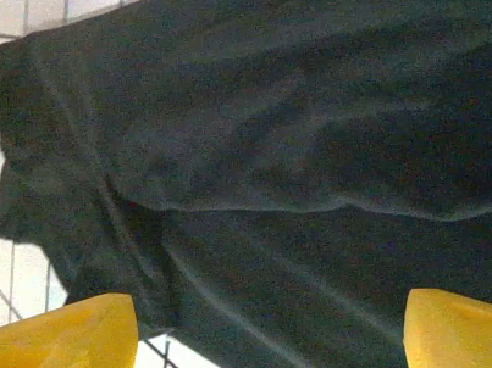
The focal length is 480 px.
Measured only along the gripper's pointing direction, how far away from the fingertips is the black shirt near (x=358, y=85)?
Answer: 12.3 centimetres
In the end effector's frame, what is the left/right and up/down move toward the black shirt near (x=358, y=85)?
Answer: right 3.9 centimetres, up 0.2 centimetres
